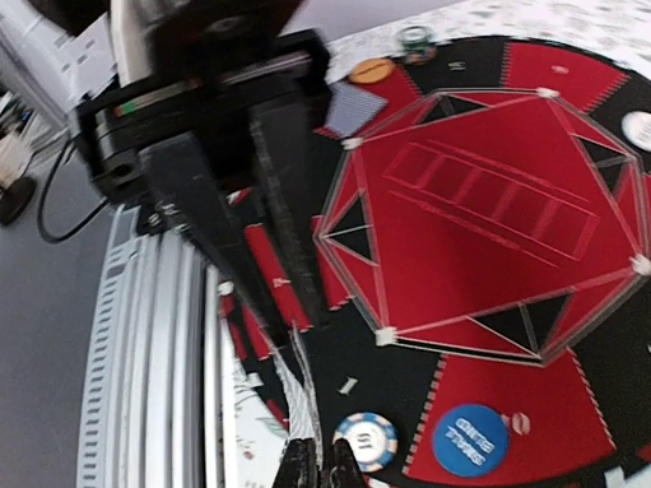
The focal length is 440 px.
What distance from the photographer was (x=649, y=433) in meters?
0.21

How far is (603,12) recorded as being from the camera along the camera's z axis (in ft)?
1.38

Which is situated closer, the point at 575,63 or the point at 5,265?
the point at 575,63

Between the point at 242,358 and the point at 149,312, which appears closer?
the point at 242,358

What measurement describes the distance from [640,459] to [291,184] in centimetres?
26.7

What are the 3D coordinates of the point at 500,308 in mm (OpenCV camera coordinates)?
(124, 46, 290)

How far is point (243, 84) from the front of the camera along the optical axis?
0.14 metres

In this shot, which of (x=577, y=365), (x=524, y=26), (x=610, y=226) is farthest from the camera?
(x=524, y=26)

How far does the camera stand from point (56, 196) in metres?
0.60

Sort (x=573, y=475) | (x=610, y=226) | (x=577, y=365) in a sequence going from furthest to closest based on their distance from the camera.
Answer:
(x=610, y=226) → (x=577, y=365) → (x=573, y=475)

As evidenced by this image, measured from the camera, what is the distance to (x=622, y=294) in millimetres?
260

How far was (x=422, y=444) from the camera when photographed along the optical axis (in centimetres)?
25.9

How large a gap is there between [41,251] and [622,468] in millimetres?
693

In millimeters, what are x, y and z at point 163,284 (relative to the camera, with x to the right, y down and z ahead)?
(-162, 41, 414)

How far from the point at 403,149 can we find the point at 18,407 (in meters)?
0.51

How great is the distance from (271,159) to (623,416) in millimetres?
263

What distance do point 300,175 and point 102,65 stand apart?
34.5 centimetres

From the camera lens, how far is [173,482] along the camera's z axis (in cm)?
29.8

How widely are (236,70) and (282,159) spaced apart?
1.50 inches

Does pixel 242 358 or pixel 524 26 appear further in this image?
pixel 524 26

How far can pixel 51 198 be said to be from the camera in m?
0.60

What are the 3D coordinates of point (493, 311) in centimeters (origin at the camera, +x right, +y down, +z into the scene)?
(11.9, 4.8, 29.1)

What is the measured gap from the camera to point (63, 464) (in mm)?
334
